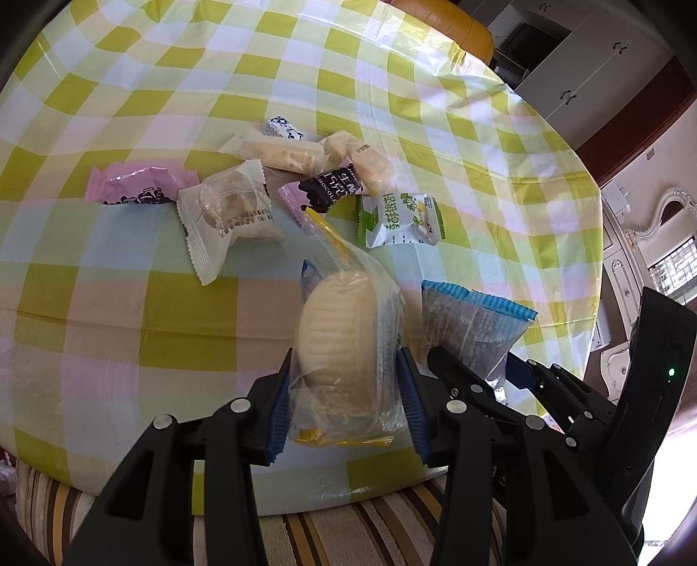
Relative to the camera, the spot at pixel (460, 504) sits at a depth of 40mm.
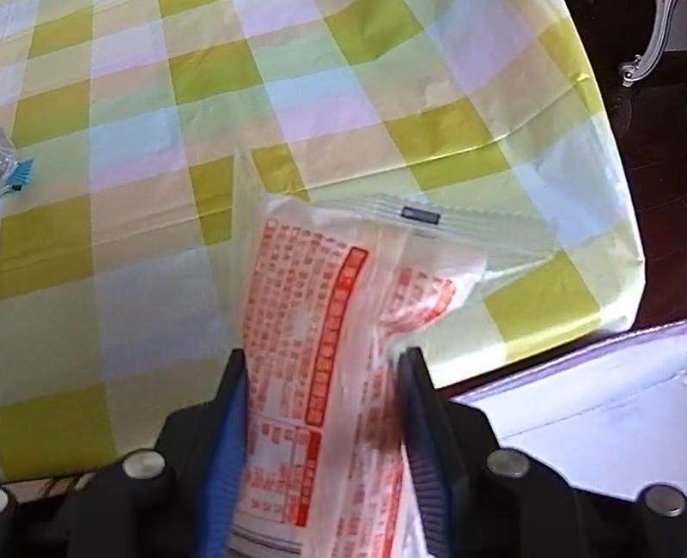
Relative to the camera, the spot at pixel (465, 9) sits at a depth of 287mm.
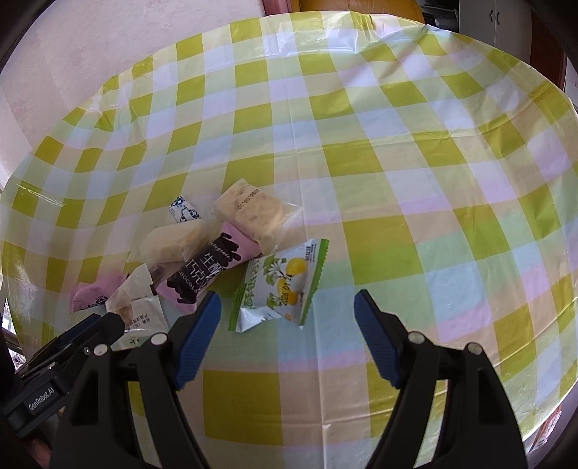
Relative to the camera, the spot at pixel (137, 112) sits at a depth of 304mm.
